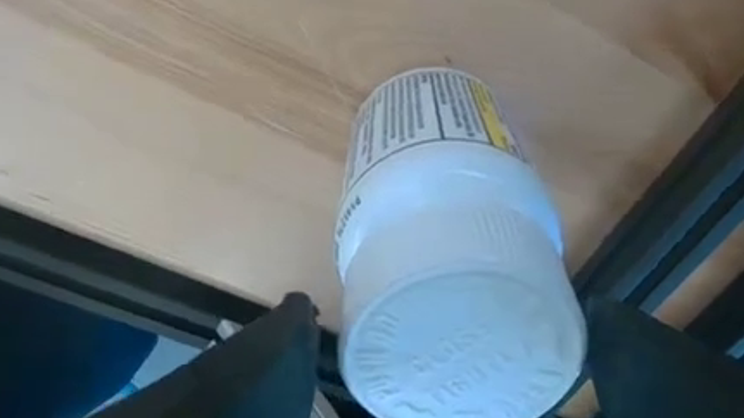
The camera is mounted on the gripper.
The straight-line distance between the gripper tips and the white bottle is 28mm.
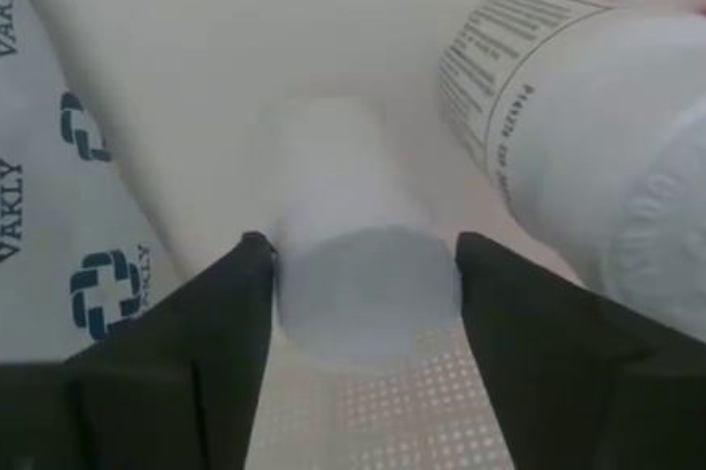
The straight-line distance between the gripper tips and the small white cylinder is 19mm.
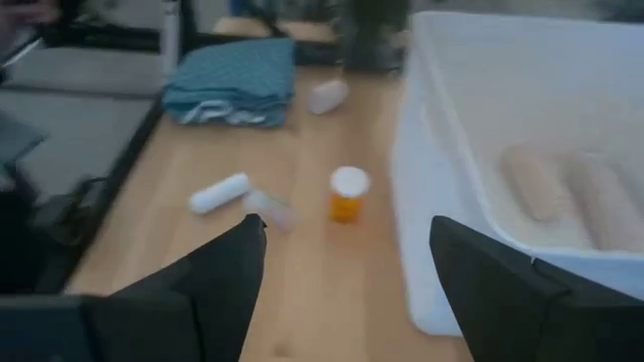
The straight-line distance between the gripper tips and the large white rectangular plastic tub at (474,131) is 417mm.
